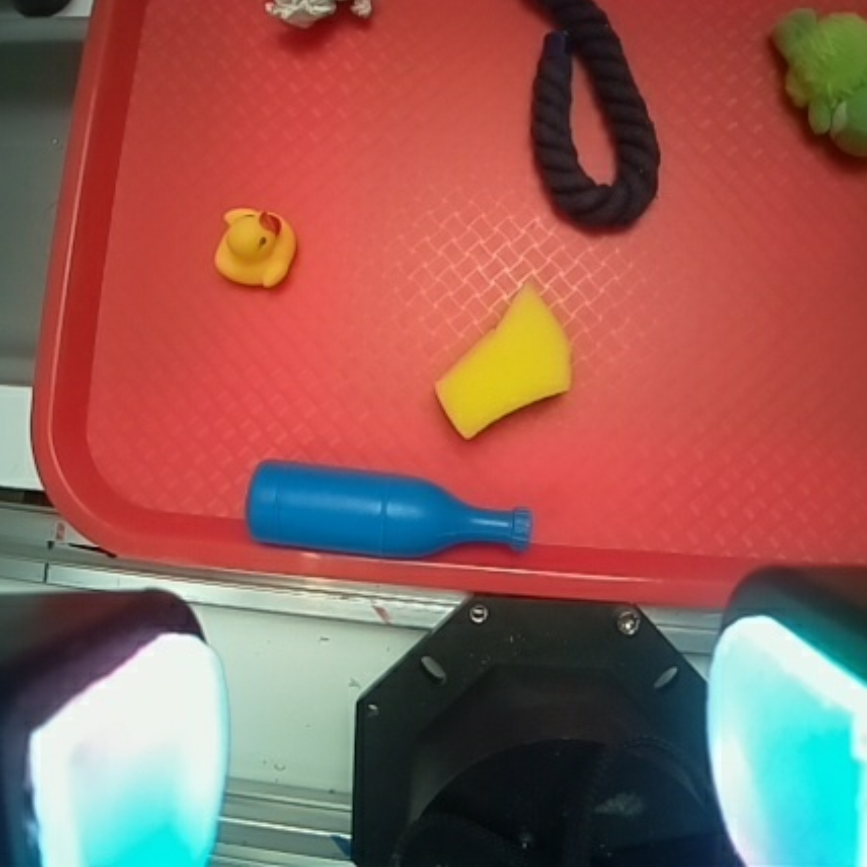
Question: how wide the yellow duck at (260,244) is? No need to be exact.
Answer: Around 3 cm across.

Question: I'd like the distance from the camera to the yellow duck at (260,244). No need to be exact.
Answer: It's about 28 cm away.

